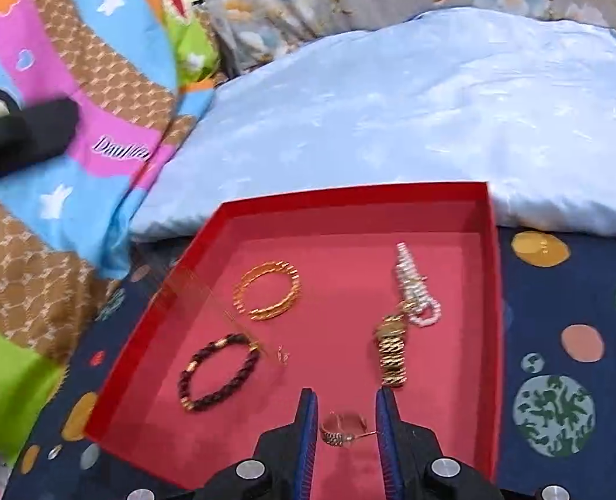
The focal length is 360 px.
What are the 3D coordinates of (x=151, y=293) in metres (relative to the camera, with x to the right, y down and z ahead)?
(-0.171, 0.042, 0.368)

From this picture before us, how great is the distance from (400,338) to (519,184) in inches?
6.48

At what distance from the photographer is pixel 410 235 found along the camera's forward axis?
0.292m

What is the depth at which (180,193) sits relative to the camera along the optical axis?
16.87 inches

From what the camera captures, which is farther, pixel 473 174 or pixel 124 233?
pixel 124 233

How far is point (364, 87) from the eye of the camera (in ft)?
1.752

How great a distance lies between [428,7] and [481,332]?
3.165ft

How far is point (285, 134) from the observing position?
0.459m

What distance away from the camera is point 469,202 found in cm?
25.9

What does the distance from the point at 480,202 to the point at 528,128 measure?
15.7 centimetres

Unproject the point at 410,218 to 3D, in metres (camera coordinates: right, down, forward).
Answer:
(0.082, -0.027, 0.285)

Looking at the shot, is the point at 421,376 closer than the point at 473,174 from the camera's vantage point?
Yes

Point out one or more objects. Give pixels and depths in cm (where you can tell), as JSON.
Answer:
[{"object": "white pearl bracelet", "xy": [411, 284]}, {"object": "pale blue quilt", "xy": [432, 110], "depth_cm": 40.3}]

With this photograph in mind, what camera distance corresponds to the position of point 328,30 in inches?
36.66

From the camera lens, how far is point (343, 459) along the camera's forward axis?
0.572 feet

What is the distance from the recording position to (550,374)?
0.551 feet

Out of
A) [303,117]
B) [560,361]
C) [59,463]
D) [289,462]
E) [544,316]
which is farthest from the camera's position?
[303,117]

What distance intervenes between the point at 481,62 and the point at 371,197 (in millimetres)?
465
